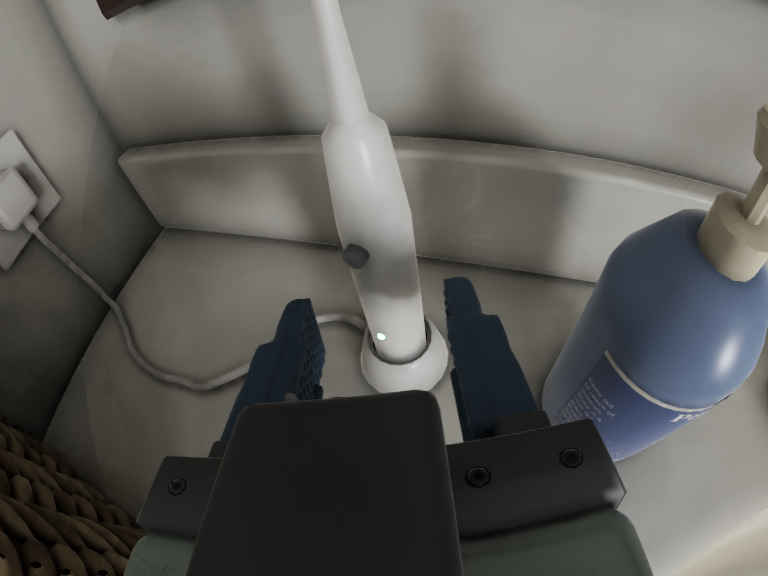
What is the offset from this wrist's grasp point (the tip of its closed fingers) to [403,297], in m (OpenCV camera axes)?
(0.010, -0.008, 0.015)

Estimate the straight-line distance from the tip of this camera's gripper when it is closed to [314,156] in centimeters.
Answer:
13.9

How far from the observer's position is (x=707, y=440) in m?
0.180

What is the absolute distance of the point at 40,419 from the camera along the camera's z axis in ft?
0.833

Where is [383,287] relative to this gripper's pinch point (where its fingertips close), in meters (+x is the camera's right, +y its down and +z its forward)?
(0.001, -0.012, 0.006)

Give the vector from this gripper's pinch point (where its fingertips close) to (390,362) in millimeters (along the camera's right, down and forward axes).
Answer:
(5, 31, 62)

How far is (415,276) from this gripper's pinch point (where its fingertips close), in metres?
0.027

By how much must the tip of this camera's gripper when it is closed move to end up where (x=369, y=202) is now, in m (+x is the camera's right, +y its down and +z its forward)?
(-0.004, -0.041, -0.030)

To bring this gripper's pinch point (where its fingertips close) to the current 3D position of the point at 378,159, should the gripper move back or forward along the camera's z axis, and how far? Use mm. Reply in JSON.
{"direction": "back", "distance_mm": 40}

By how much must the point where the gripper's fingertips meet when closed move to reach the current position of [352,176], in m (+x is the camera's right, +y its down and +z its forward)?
(-0.009, -0.048, -0.038)

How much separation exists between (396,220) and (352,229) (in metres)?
0.016

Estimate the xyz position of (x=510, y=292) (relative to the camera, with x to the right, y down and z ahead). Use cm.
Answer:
(9.2, 0.3, 27.2)

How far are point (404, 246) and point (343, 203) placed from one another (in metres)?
0.032

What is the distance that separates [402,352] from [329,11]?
0.171m

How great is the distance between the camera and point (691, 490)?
0.165m

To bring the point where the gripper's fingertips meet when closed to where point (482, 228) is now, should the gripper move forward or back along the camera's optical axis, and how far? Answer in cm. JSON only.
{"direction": "forward", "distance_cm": 9.8}

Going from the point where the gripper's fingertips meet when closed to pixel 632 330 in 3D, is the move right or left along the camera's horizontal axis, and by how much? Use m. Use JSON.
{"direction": "right", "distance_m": 0.084}

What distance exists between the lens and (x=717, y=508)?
152 millimetres

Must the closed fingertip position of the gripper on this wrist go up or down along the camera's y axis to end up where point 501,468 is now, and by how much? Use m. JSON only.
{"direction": "down", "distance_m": 0.021}

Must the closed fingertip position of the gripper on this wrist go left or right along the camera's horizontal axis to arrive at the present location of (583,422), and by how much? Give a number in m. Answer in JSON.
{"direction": "right", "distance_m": 0.041}
